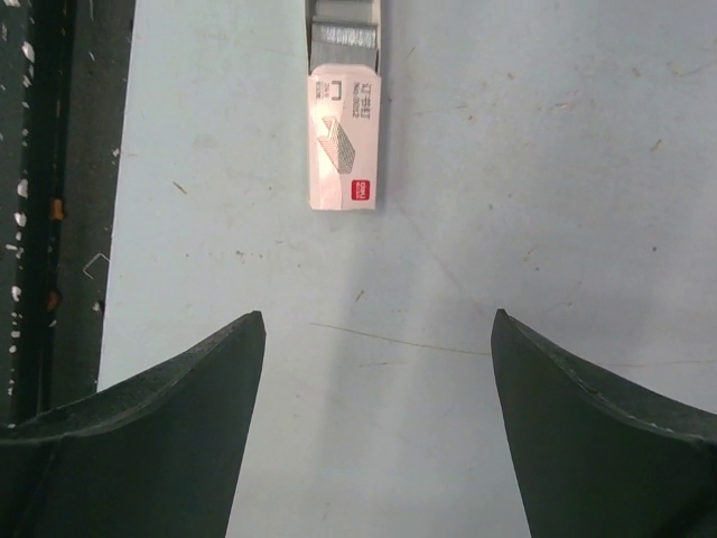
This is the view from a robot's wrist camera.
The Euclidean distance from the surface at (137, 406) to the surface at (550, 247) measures 21 cm.
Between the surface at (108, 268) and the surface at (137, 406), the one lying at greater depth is the surface at (108, 268).
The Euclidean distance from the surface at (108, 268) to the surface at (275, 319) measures 8 cm.
